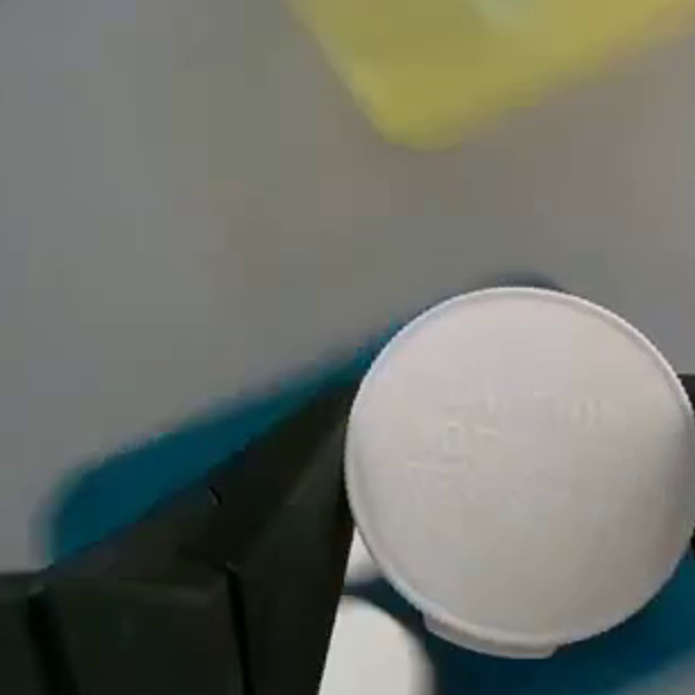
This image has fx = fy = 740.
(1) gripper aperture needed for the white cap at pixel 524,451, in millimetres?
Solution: About 44 mm, judging by the image.
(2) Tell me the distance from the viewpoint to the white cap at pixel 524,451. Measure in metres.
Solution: The camera is 0.093 m from the white cap at pixel 524,451.
